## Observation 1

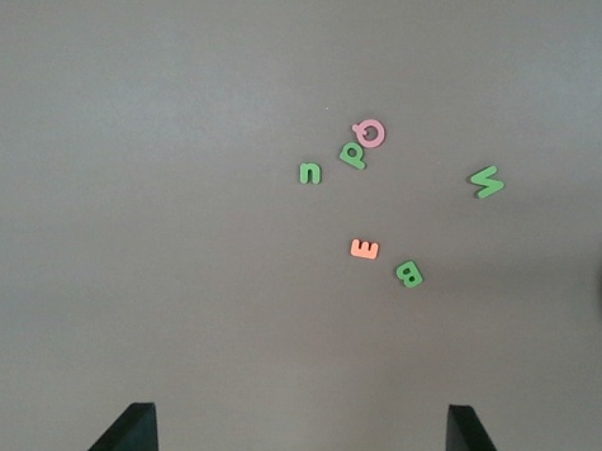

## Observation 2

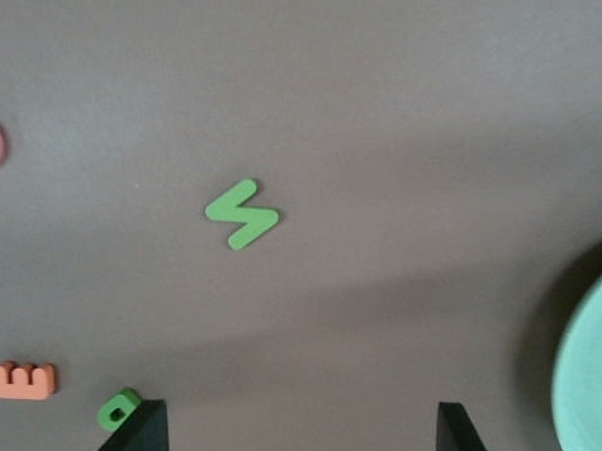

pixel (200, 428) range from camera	0.305 meters
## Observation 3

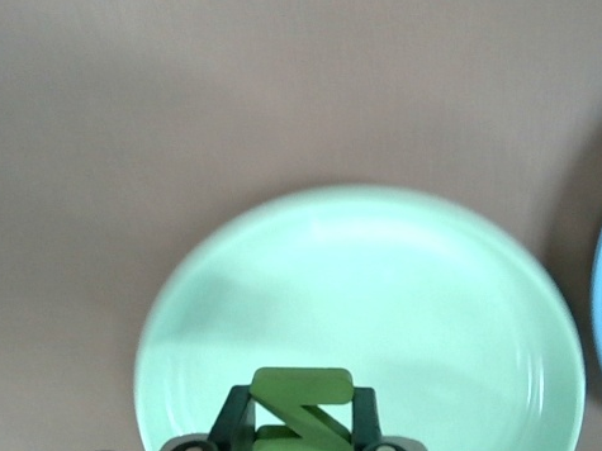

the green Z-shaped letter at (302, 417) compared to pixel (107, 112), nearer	the green Z-shaped letter at (302, 417)
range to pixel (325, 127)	0.215 meters
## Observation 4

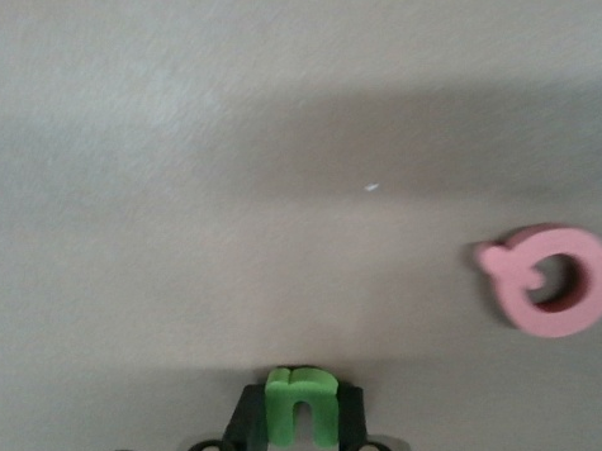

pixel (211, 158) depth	0.145 meters
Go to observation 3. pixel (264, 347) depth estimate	0.233 meters
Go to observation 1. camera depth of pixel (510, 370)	0.614 meters
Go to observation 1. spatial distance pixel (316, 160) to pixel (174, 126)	0.177 meters
